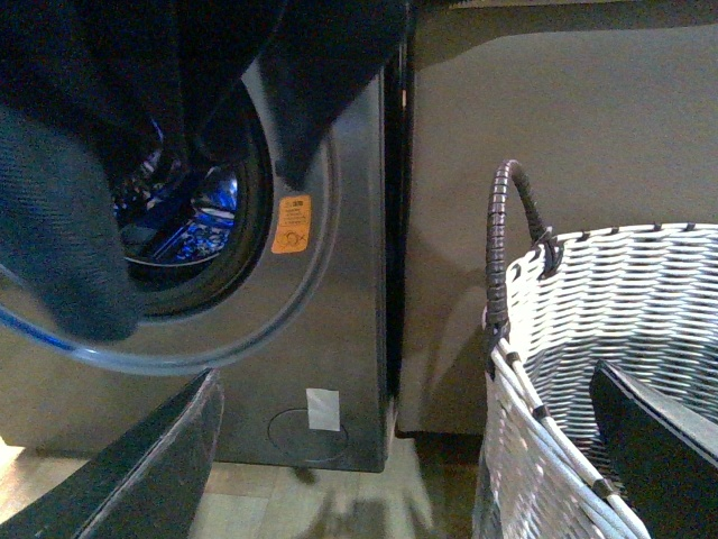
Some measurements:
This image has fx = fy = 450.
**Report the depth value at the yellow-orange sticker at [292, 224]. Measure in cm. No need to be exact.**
46 cm.

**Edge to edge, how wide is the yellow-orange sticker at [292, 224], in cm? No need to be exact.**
3 cm.

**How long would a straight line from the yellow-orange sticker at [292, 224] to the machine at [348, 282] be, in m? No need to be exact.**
0.09 m.

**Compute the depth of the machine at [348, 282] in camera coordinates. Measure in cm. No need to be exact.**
48 cm.

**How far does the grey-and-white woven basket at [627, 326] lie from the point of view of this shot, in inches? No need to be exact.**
18 in.

